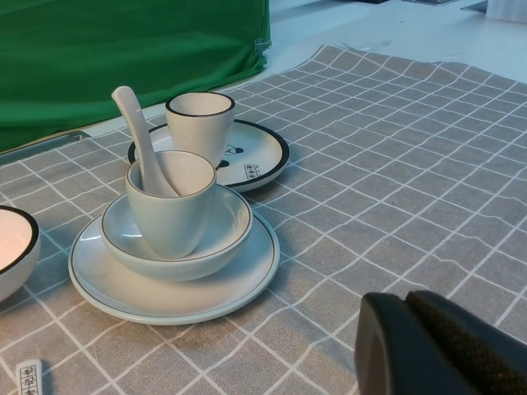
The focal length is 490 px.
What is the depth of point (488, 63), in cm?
90.9
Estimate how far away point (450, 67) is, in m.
0.862
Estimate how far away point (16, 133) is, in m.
0.637
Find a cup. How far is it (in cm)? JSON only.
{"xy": [171, 218], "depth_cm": 38.3}
